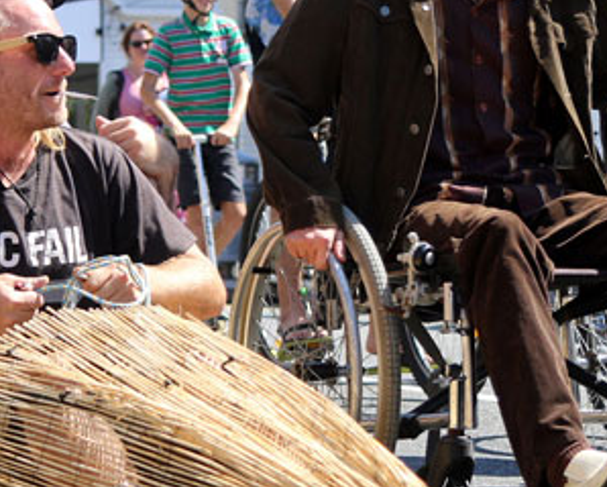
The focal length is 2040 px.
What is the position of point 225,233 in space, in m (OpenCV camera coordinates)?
(-0.46, -0.06, 11.85)

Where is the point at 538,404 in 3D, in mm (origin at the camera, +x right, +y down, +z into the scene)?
(478, 327, 4191)

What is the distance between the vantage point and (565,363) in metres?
4.41

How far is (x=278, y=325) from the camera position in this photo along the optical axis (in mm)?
5731

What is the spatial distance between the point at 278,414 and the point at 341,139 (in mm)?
1635

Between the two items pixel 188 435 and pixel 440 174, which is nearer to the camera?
pixel 188 435

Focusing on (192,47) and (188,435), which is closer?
(188,435)

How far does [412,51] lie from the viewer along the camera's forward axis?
5.12 metres

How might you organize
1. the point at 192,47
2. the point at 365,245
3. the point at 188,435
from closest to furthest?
1. the point at 188,435
2. the point at 365,245
3. the point at 192,47

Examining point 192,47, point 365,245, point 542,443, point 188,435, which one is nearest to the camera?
point 188,435

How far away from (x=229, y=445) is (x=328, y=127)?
255 centimetres

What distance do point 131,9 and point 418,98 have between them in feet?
99.6

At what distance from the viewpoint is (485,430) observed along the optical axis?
7.40 meters

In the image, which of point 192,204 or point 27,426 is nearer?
point 27,426

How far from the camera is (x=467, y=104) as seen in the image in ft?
17.0

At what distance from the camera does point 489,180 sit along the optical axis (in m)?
5.11

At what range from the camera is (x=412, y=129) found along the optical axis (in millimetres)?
5073

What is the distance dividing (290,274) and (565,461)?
5.96 ft

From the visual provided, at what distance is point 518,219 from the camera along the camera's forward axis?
449 cm

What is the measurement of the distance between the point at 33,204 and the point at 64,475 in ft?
3.87

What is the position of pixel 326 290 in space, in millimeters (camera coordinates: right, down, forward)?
(61, 123, 5380)

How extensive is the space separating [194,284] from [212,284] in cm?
8

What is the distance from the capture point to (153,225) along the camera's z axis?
4918mm
